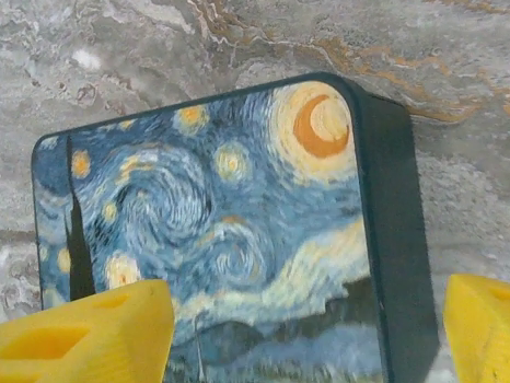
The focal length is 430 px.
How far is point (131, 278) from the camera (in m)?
0.176
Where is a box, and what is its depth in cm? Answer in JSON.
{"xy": [216, 202], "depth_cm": 15.5}
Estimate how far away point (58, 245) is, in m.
0.199
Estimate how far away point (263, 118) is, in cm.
14.6
